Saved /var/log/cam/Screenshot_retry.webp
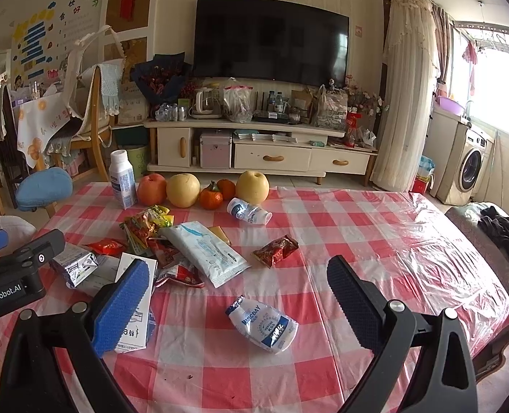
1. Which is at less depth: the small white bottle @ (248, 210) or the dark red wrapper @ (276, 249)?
dark red wrapper
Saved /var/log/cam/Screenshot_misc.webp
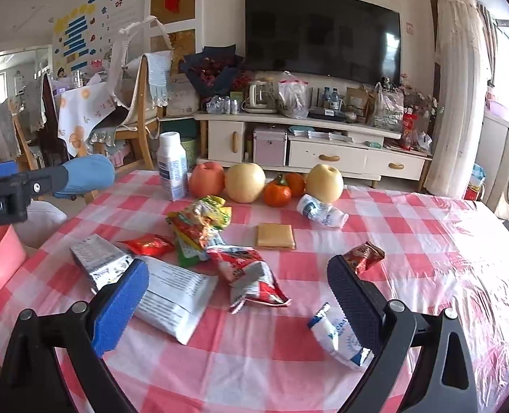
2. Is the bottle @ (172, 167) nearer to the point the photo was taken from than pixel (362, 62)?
Yes.
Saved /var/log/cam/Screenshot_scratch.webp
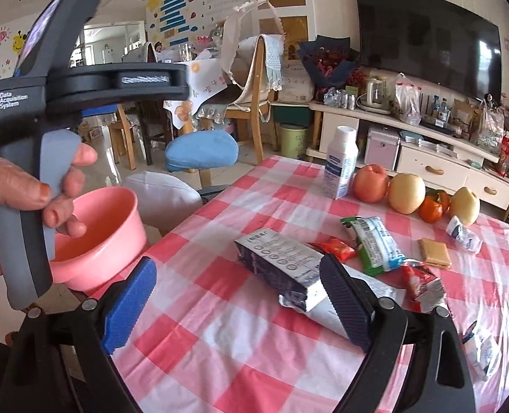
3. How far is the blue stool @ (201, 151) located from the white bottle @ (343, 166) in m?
0.504
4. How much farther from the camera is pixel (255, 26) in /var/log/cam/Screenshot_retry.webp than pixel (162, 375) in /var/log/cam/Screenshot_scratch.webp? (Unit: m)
1.088
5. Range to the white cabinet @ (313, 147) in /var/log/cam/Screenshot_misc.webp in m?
1.388
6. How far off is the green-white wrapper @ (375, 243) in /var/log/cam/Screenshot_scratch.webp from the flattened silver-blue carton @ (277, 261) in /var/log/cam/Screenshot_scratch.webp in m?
0.156
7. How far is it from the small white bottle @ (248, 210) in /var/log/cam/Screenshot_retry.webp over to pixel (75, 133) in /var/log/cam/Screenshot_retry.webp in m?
1.422
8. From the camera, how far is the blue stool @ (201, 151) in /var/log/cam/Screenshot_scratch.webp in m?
0.726
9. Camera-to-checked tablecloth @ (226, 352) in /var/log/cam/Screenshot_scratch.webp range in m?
0.190
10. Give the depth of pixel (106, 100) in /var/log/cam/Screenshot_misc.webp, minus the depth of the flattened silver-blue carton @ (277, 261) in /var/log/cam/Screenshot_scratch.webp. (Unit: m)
0.843
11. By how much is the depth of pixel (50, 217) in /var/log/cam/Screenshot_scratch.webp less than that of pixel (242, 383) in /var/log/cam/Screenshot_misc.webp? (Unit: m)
0.074
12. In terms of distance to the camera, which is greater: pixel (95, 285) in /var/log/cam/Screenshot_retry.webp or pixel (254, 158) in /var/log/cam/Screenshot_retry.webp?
pixel (254, 158) in /var/log/cam/Screenshot_retry.webp
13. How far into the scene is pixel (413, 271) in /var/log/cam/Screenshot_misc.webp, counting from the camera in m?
0.278
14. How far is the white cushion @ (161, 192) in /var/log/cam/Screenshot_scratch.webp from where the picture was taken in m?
0.461
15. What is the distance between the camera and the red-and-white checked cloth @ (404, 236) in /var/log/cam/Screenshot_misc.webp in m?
0.354
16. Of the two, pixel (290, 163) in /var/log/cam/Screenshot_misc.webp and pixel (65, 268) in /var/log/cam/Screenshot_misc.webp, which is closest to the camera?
pixel (65, 268) in /var/log/cam/Screenshot_misc.webp
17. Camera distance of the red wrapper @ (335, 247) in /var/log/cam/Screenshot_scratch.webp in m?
0.261
